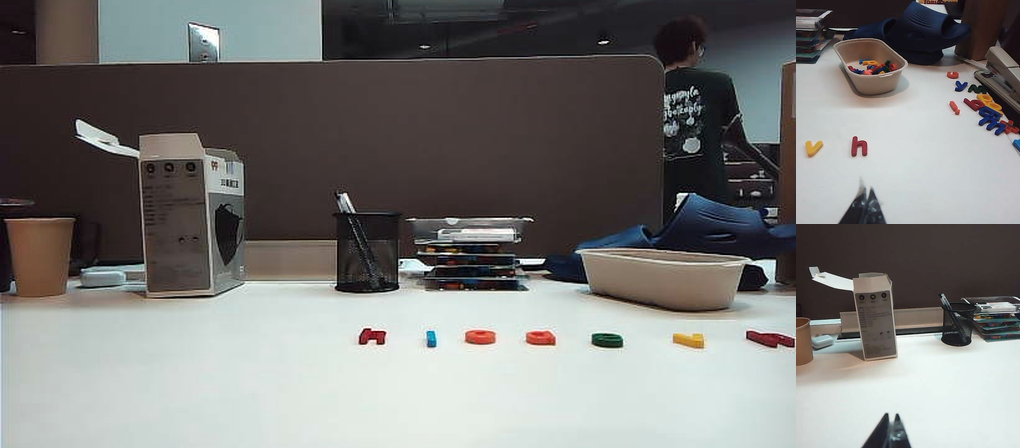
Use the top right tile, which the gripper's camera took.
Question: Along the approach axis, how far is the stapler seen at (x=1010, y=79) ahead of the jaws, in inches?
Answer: 10.9 inches

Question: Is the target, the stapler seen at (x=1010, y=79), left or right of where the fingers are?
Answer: right

